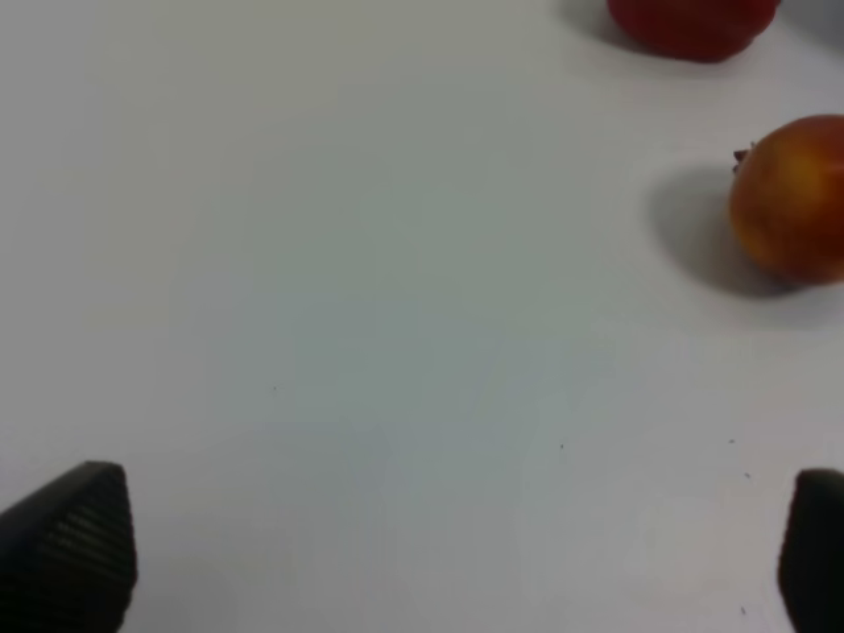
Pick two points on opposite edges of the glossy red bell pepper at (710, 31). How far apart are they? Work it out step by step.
True size ≈ 7.8 cm
Endpoints: (624, 31), (761, 31)
Size in pixels = 761 − 624 = 137 px
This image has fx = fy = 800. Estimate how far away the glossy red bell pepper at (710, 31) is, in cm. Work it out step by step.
Distance = focal length × true size ÷ size in pixels = 800 × 7.8 ÷ 137 = 45.5 cm
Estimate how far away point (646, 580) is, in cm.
32.6
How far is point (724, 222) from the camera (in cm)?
43.1
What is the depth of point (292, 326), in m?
0.394
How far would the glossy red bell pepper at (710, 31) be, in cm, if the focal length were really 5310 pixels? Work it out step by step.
Distance = focal length × true size ÷ size in pixels = 5310 × 7.8 ÷ 137 = 302.3 cm
